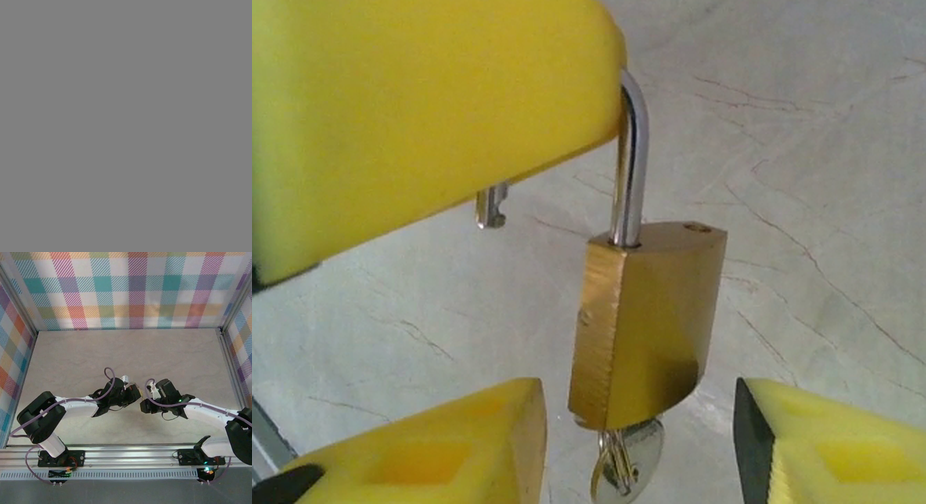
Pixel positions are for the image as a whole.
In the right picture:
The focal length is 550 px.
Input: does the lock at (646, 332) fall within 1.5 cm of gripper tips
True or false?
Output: False
